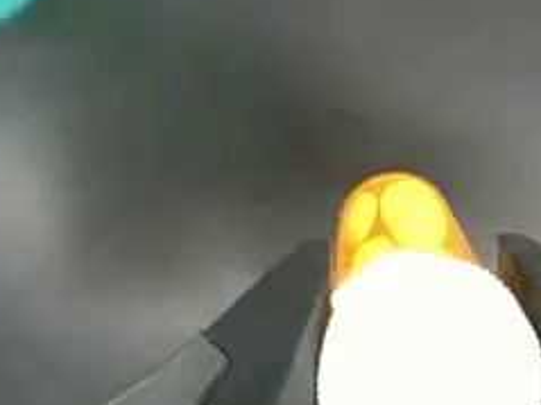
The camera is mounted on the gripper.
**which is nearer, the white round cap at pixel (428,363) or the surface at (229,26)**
the white round cap at pixel (428,363)

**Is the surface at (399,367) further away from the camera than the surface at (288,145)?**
no

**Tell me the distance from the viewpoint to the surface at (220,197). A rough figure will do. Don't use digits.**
one hundred eighty-six millimetres

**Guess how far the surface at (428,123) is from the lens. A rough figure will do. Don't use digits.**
one hundred eighty-three millimetres

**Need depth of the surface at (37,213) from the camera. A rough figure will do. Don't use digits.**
one hundred eighty-six millimetres

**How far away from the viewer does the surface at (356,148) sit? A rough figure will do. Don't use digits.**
one hundred eighty-four millimetres

